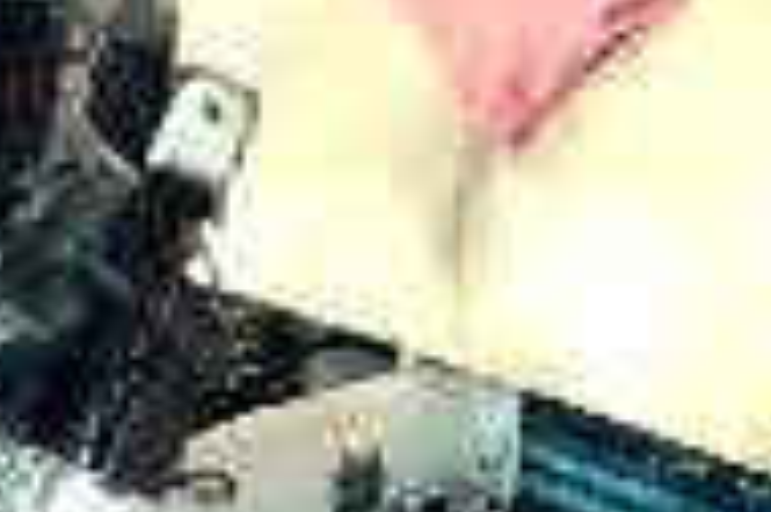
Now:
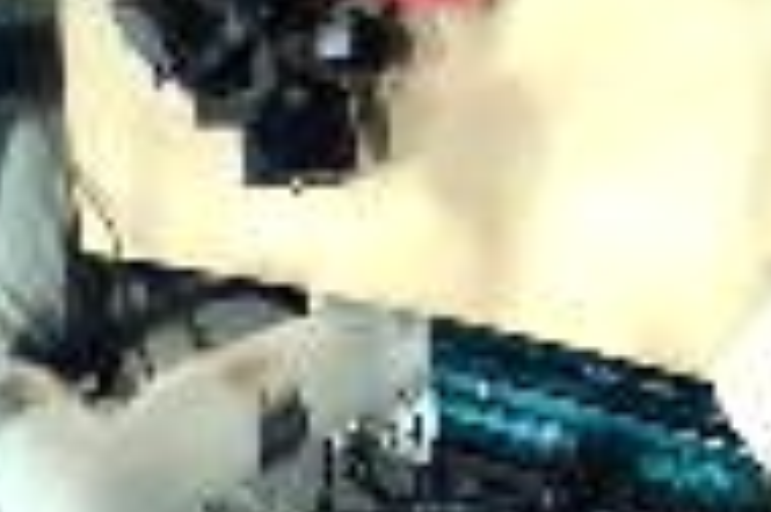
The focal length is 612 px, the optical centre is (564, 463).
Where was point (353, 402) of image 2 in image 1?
[431, 463]
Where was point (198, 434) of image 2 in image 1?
[277, 490]
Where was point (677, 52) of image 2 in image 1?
out of view
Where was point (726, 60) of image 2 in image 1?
out of view
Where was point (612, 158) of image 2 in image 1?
[727, 251]
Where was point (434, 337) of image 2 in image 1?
[524, 409]
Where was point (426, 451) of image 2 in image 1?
out of view
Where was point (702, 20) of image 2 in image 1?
out of view
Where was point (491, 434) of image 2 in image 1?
out of view
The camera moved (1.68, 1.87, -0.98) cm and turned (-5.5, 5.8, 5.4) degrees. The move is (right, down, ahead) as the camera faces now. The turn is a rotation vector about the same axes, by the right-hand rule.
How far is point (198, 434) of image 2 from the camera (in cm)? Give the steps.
Same point in image 1: (277, 490)
Lens distortion: too large to triangulate
Depth ≈ 33.8 cm
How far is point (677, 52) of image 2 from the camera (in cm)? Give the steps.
Same point in image 1: out of view, so can't triangulate
Depth ≈ 27.5 cm
